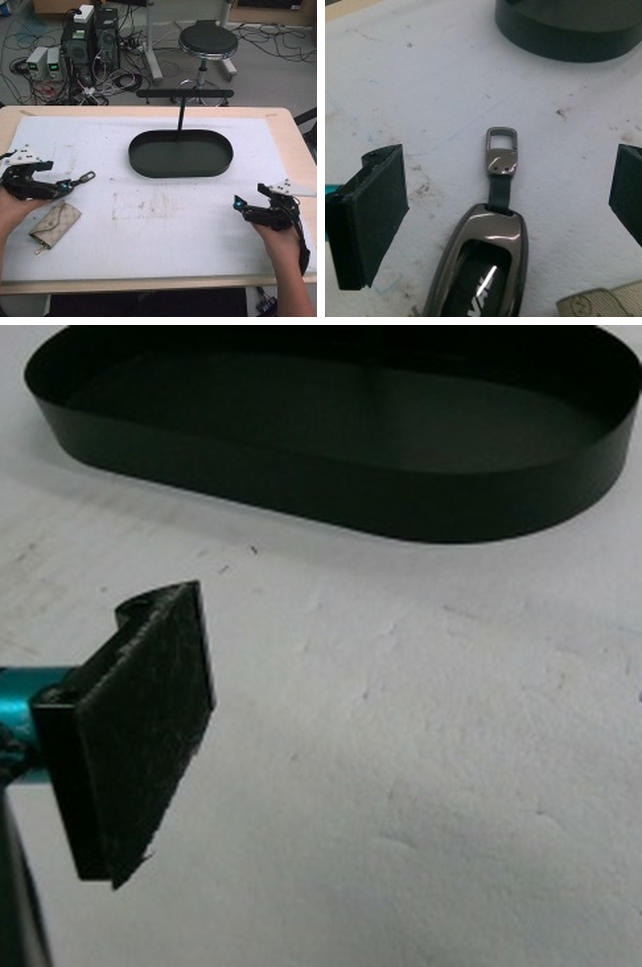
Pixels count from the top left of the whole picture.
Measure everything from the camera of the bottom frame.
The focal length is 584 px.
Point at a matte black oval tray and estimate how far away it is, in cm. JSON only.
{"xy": [378, 500], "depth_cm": 20.8}
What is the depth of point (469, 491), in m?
0.197
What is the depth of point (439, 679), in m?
0.173
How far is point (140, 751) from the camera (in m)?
0.083
